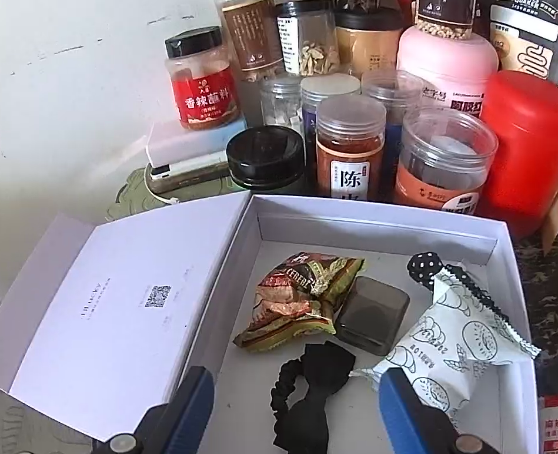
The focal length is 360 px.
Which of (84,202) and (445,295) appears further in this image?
(84,202)

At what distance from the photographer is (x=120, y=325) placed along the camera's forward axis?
253 millimetres

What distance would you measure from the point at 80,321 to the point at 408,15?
0.460 metres

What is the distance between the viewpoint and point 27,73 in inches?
13.47

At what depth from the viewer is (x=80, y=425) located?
197mm

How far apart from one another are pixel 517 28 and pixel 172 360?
1.495ft

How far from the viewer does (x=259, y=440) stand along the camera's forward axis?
21.9 centimetres

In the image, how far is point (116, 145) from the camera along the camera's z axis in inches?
17.48

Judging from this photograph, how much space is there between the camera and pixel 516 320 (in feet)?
0.710

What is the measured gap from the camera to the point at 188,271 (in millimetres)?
265

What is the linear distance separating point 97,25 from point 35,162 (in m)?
0.212

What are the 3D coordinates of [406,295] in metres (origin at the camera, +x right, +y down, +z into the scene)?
(0.094, 0.049, 0.254)

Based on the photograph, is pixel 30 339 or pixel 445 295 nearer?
pixel 445 295

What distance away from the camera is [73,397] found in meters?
0.219

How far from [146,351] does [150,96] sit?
1.049 feet

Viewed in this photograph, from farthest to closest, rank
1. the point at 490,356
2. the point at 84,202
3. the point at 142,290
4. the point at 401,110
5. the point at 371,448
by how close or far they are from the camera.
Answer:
the point at 84,202 → the point at 401,110 → the point at 142,290 → the point at 371,448 → the point at 490,356

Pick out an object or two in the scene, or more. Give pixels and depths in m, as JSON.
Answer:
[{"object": "crumpled red-and-green foil snack packet", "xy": [296, 300], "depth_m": 0.252}, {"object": "open white cardboard box", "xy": [507, 295], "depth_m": 0.240}, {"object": "crowded plastic jars", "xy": [350, 153], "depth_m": 0.294}, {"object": "hinged white lid", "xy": [107, 319], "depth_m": 0.265}, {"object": "bow", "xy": [308, 407], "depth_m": 0.219}, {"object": "small smoky-grey translucent plastic box", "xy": [370, 312], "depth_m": 0.246}]

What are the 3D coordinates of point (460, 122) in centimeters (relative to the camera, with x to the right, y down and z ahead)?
(16.2, -9.9, 29.0)
